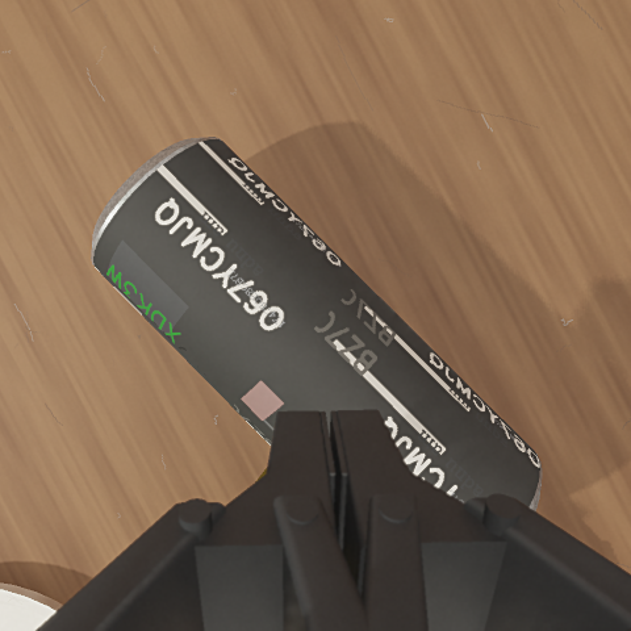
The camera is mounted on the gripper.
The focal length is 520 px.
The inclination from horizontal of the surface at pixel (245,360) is 20 degrees.
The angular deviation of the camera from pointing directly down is 5 degrees.
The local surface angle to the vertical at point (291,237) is 37 degrees.
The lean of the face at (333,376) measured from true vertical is 81 degrees.
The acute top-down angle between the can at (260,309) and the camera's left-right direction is 45 degrees.
